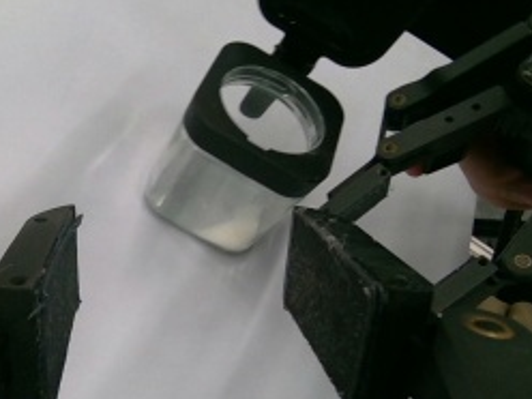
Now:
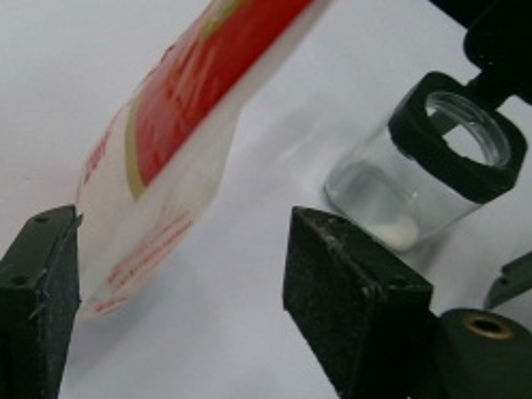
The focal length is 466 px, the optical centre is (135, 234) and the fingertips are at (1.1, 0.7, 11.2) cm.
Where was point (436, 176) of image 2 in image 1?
[248, 175]
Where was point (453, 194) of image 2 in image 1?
[268, 191]
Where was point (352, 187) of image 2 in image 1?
[178, 190]
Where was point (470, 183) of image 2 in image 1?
[282, 179]
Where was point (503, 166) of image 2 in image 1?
[316, 149]
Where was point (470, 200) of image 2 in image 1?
[286, 196]
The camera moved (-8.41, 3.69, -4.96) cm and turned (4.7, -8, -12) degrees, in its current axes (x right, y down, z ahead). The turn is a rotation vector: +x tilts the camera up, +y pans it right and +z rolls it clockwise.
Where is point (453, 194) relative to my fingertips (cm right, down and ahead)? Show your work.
In image 1: (268, 191)
Lens distortion: small
With the camera's turn undone = (268, 191) rotated by (-4.7, 8, 12) degrees = (343, 265)
Shift in x = 343 - 453 = -110 px
Pixels from centre = 343 - 135 = 208 px
Depth = (focal length * move right - pixels from centre * move ahead) / shift = (466 * (-8.41) - 208 * (-4.96)) / (-110) = (-3919.06 - (-1031.68)) / (-110) = -2887.38 / (-110) = 26.2 cm
Right of the camera: about 18.1 cm
Down from the camera: about -2.3 cm
From the fingertips = (right, down, depth) - fingertips = (18.1, -2.3, 26.2) - (1.1, 0.7, 11.2) = (17.0, -3.0, 15.0) cm
Between the fingers? no
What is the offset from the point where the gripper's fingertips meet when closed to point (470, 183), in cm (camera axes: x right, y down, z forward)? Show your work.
In image 1: (282, 179)
Lens distortion: small
With the camera's turn undone = (282, 179) rotated by (-4.7, 8, 12) degrees = (361, 256)
Shift in x = 361 - 470 = -109 px
Pixels from centre = 361 - 135 = 226 px
Depth = (focal length * move right - pixels from centre * move ahead) / shift = (466 * (-8.41) - 226 * (-4.96)) / (-109) = (-3919.06 - (-1120.96)) / (-109) = -2798.1 / (-109) = 25.7 cm
Right of the camera: about 18.7 cm
Down from the camera: about -2.9 cm
From the fingertips = (right, down, depth) - fingertips = (18.7, -2.9, 25.7) - (1.1, 0.7, 11.2) = (17.6, -3.6, 14.5) cm
Between the fingers? no
